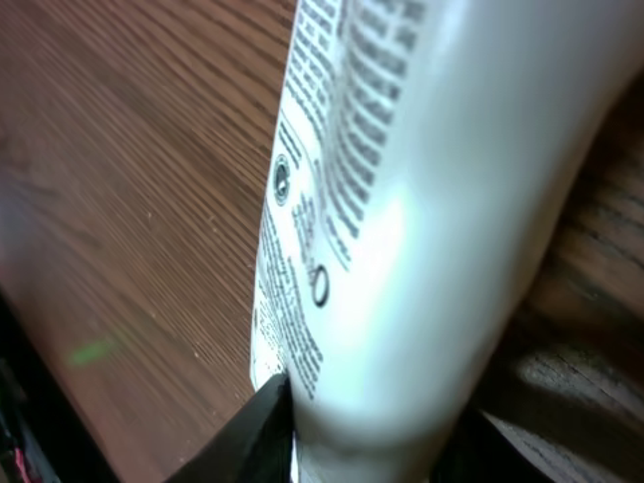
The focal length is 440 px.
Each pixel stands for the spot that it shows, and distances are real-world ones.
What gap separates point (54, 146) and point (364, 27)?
21.3 centimetres

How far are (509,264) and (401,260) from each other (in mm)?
17

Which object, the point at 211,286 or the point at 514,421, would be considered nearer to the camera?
the point at 514,421

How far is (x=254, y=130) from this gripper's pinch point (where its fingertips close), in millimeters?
75

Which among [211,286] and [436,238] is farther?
[211,286]

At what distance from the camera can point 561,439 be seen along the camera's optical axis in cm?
8.3

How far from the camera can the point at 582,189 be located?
69 mm

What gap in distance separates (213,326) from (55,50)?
13.7 centimetres

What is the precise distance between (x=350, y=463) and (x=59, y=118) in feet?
0.681

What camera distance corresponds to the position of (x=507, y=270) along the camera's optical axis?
0.208 feet

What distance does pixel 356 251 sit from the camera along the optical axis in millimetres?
67

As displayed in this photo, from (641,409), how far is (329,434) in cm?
5.5

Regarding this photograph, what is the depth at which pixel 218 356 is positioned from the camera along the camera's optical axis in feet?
0.558

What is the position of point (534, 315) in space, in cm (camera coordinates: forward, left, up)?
(8.0, -4.1, -1.4)

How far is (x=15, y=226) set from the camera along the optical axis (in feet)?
1.030

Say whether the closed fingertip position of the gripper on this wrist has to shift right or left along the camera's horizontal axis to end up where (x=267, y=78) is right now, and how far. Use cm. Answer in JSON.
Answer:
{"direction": "left", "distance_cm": 2.2}

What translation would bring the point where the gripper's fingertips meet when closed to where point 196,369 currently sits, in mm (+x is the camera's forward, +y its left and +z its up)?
(91, 60, -19)

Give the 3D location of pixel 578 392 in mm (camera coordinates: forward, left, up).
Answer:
(78, -49, -29)

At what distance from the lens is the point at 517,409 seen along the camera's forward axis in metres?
0.088

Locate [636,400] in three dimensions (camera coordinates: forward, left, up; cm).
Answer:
(7.2, -5.5, -2.8)

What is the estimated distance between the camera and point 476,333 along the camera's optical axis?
66 millimetres

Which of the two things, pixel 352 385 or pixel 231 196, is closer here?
pixel 352 385

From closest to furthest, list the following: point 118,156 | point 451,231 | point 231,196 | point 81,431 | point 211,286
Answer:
point 451,231, point 231,196, point 211,286, point 118,156, point 81,431

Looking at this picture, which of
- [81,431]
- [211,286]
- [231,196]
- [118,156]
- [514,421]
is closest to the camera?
[514,421]

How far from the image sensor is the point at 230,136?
0.423 ft

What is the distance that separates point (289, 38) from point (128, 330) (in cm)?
17.7

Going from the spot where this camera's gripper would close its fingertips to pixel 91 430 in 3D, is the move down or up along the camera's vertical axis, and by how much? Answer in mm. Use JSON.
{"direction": "down", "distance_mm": 102}
